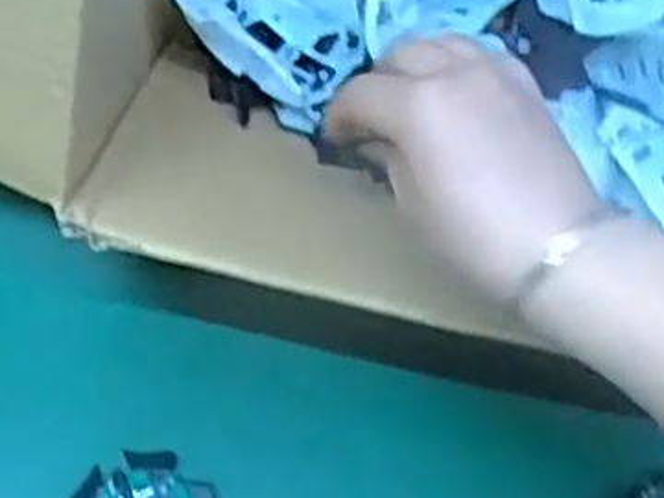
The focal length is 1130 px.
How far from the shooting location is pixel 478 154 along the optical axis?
39.5 centimetres

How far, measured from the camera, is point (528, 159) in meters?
0.400

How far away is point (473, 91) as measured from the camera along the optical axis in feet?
1.344

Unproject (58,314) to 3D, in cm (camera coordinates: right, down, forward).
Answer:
(-14.3, 3.4, 58.3)

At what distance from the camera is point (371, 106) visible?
41.4cm

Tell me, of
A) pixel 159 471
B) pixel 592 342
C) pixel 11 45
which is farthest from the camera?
pixel 159 471

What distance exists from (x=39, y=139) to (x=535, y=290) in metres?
0.201

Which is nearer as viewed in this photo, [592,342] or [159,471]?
[592,342]

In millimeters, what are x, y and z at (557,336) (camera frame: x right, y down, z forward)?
(75, 29, 380)

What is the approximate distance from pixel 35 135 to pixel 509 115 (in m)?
0.184

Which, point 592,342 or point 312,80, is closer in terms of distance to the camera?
point 592,342

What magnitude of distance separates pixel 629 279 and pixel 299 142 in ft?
0.721

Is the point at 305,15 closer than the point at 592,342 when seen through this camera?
No

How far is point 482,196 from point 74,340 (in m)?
0.270

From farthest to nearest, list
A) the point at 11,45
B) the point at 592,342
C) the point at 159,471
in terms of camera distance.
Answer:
1. the point at 159,471
2. the point at 11,45
3. the point at 592,342

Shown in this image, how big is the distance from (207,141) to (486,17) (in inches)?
6.06

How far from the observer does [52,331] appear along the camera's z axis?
581mm

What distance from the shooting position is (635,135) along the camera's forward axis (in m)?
0.496

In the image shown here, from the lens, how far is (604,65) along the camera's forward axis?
0.545 meters

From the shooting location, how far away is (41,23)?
0.422 meters

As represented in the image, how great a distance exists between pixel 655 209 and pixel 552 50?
127 millimetres

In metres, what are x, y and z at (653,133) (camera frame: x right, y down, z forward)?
(0.137, -0.049, 0.491)

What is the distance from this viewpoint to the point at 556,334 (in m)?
0.380
